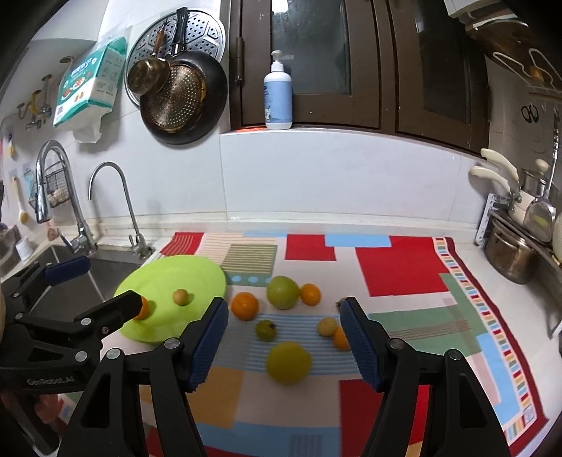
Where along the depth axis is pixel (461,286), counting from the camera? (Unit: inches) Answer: 13.1
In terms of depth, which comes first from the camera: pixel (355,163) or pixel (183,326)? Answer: pixel (183,326)
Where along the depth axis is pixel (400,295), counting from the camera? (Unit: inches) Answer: 13.2
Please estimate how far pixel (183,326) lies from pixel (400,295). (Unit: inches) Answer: 14.1
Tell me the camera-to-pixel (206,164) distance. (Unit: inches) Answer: 18.1
